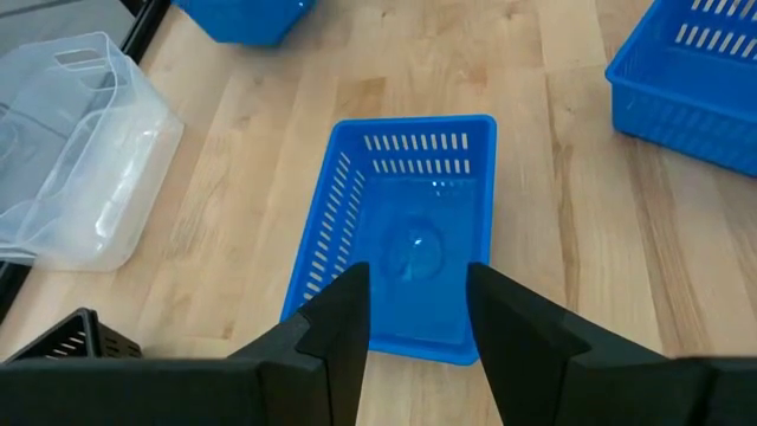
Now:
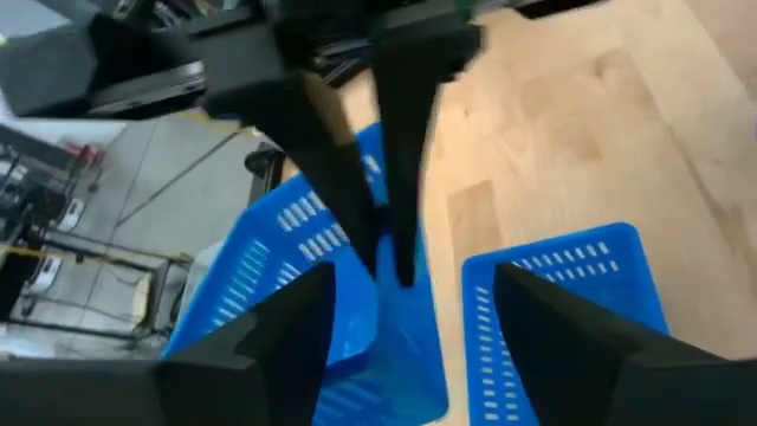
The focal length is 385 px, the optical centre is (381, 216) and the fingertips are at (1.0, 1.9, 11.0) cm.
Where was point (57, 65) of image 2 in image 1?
out of view
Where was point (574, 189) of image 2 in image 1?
[455, 103]
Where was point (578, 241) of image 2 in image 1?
[446, 127]
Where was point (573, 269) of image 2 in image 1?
[432, 160]
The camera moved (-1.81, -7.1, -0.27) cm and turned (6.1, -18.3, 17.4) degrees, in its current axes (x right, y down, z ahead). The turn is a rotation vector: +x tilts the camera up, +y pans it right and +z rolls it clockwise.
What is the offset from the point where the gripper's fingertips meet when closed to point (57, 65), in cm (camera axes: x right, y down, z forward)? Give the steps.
In image 1: out of view, so can't triangulate
Depth ~ 9.7 cm
Right of the camera ~ -8.3 cm
Down from the camera ~ -3.9 cm
From the fingertips = (right, down, depth) - fingertips = (-8.3, -3.9, 9.7) - (1.0, 1.9, 11.0) = (-9.3, -5.8, -1.3) cm
Between the fingers? no
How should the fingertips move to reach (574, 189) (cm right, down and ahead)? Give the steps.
In image 1: (455, 103)
Lens distortion: small
Without the rotation = (455, 103) rotated by (-6.1, 18.3, -17.4) degrees = (553, 99)
Parallax in y = 99 - 189 = -90 px
Pixels from centre = 99 - 216 = -117 px
Depth = (focal length * move down - pixels from centre * move ahead) / parallax = (385 * (-7.1) - (-117) * (-0.27)) / (-90) = (-2733.5 - 31.59) / (-90) = -2765.09 / (-90) = 30.7 cm
Right of the camera = (x - centre x) * depth / focal length = (574 - 381) * 30.7 / 385 = 15.4 cm
Down from the camera = (y - centre y) * depth / focal length = (189 - 216) * 30.7 / 385 = -2.2 cm
From the fingertips = (right, down, depth) - fingertips = (15.4, -2.2, 30.7) - (1.0, 1.9, 11.0) = (14.4, -4.1, 19.7) cm
Between the fingers? no
